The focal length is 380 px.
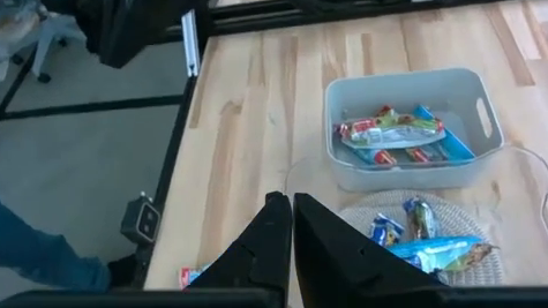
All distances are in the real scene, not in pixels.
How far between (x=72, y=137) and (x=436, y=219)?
190.3 centimetres

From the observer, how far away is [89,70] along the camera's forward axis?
2.195 meters

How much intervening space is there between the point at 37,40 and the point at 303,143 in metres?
2.480

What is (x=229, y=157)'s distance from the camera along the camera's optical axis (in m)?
0.580

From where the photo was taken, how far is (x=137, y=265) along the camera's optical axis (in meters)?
0.504

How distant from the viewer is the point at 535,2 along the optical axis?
645 millimetres

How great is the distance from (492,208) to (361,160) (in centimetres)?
16.6

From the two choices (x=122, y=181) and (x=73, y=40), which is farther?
(x=73, y=40)

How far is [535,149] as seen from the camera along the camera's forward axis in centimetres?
49.4

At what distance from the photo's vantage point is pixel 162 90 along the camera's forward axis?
1.960 metres

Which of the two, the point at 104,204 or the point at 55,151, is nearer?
the point at 104,204

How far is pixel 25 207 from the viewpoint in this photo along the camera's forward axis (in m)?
1.686

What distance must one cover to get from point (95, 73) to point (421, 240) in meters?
2.205

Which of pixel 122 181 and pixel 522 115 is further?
pixel 122 181

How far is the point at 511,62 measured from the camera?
1.906 feet

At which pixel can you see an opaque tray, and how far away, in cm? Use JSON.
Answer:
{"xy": [414, 175], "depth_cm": 46.0}

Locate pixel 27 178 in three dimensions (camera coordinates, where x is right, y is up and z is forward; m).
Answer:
(-1.205, -0.118, 1.787)

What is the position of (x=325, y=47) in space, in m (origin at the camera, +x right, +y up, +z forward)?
(0.093, 0.192, 0.682)

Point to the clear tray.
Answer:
[524,246]
